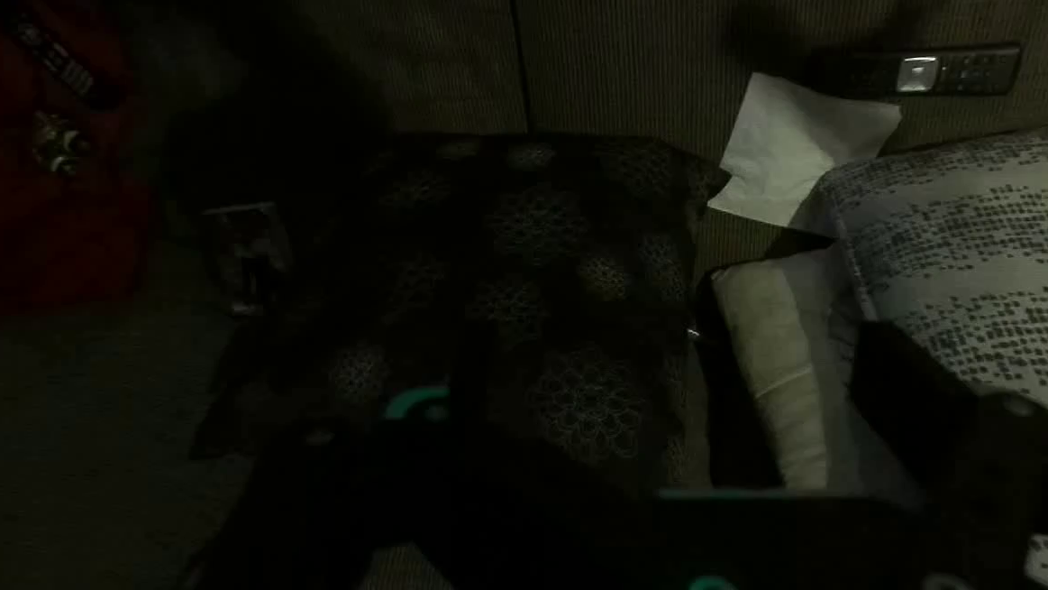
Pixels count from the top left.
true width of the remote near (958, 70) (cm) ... 4.6
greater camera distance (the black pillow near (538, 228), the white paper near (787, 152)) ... white paper
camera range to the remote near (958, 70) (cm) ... 65.9
